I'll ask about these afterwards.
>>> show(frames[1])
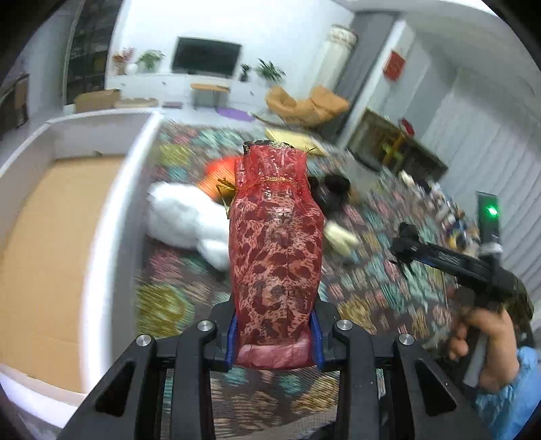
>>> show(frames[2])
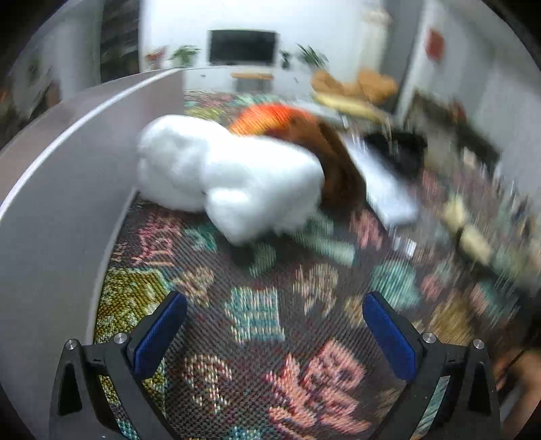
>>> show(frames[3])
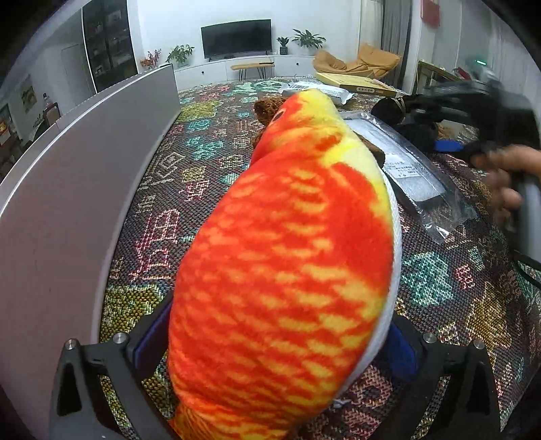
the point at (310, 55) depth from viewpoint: 199 centimetres
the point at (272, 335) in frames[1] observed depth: 8 centimetres
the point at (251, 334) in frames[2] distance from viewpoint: 12 centimetres
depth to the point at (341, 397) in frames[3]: 8 centimetres
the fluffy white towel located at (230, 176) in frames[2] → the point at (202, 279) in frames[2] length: 8 centimetres
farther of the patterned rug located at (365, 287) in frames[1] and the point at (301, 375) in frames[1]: the patterned rug located at (365, 287) in frames[1]
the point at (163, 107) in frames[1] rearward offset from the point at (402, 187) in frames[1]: 110 centimetres
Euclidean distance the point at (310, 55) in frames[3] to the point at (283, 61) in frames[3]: 41 centimetres
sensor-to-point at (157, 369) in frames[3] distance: 9 centimetres
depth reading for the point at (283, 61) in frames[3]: 201 centimetres
